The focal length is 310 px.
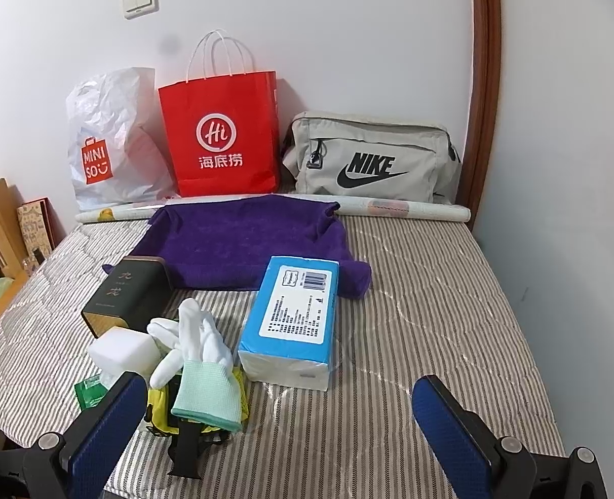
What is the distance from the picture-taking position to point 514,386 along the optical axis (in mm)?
306

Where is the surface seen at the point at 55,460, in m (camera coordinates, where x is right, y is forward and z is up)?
(-0.063, 0.045, -0.051)

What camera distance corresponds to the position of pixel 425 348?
358mm

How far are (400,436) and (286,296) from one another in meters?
0.20

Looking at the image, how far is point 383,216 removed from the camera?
2.026 ft

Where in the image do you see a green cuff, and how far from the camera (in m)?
(200, 368), 0.279 m

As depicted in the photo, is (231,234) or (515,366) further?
(231,234)

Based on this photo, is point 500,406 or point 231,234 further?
point 231,234

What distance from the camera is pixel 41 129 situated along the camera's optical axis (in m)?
0.64

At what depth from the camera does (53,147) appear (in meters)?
0.68

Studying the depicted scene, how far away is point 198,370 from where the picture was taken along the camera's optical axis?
0.28 m

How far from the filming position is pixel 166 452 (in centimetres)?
24.2

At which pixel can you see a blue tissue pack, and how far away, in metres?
(292, 321), 0.315 metres

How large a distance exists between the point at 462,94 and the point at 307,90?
15.23 inches

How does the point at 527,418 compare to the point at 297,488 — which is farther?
the point at 527,418

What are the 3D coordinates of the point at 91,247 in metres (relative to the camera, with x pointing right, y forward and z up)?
(-0.450, 0.546, 0.016)

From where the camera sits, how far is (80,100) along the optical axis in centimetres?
50.4

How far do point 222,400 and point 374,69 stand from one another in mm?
714

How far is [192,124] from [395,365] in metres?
0.58
